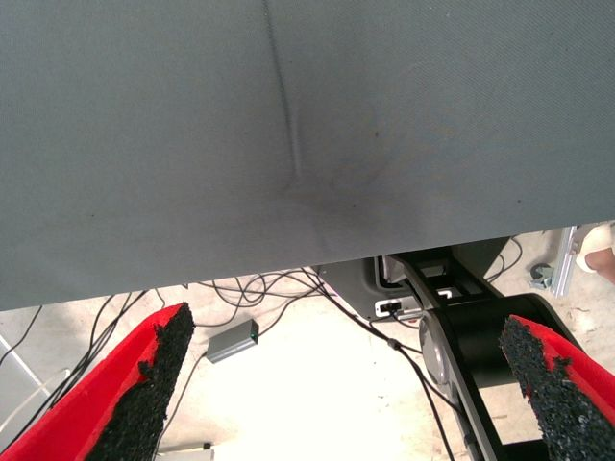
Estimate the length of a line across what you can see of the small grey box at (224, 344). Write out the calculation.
Physical size ≈ 22.7 cm
Edge pixels: (205, 354), (258, 329)
Size in the image = sqrt((258 - 205)^2 + (354 - 329)^2) = 59 px
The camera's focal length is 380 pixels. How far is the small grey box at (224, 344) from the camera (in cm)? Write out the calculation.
Depth = focal length * physical size / size in the image = 380 * 22.7 / 59 = 146.2 cm
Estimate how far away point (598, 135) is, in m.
0.22
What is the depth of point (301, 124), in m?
0.20
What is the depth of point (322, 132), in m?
0.20
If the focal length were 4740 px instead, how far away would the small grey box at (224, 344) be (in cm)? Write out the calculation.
Depth = focal length * physical size / size in the image = 4740 * 22.7 / 59 = 1823.7 cm
